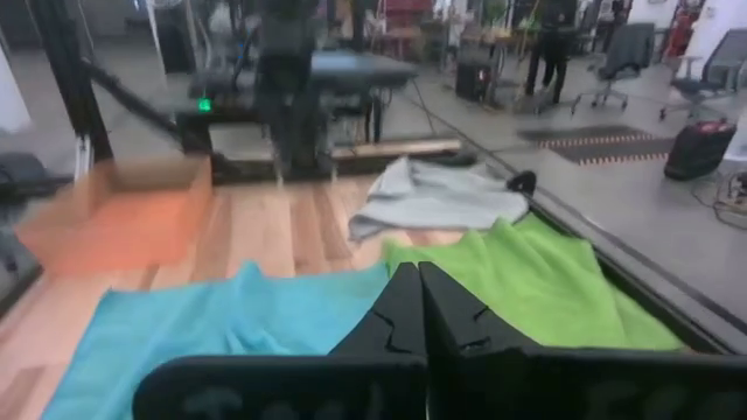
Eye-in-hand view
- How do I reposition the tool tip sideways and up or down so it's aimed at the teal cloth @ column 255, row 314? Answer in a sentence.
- Translate 146 millimeters left and 198 millimeters down.
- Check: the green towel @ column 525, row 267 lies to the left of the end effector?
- no
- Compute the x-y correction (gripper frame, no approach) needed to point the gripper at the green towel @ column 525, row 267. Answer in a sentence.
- You'd move 189 millimeters right and 191 millimeters down.
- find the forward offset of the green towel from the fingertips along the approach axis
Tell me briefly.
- Roughly 354 millimeters ahead of the tips.
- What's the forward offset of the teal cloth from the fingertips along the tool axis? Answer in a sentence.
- The teal cloth is 260 millimeters ahead.
